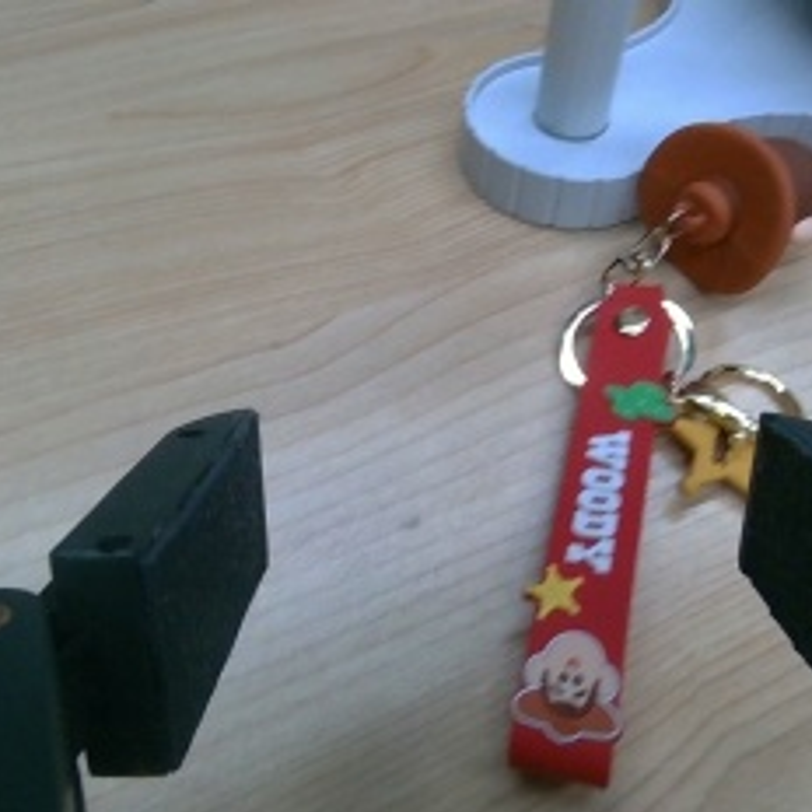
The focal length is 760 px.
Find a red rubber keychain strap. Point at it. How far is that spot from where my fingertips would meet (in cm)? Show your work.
Where the fingertips would meet: at (499, 471), depth ≈ 11.4 cm
Red rubber keychain strap: at (565, 705), depth ≈ 12.2 cm
Ahead = object depth - fingertip depth = 12.2 - 11.4 = 0.8 cm
Right of the fingertips ≈ 1.1 cm
Down from the fingertips ≈ 3.8 cm
Straight-line distance = sqrt(ahead^2 + right^2 + down^2) = sqrt(0.8^2 + 1.1^2 + 3.8^2) = 4.0 cm
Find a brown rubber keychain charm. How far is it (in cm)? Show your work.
Position in the image: (736, 183)
Edge pixels: (690, 127), (787, 242)
Size in pixels = sqrt((787 - 690)^2 + (242 - 127)^2) = 150 px
Physical size ≈ 3.5 cm
Depth = focal length * physical size / size in pixels = 760 * 3.5 / 150 = 17.7 cm
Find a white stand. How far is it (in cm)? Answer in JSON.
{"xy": [750, 61], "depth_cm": 22.6}
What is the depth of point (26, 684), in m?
0.056
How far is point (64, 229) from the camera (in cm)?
19.4
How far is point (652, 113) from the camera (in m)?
0.209
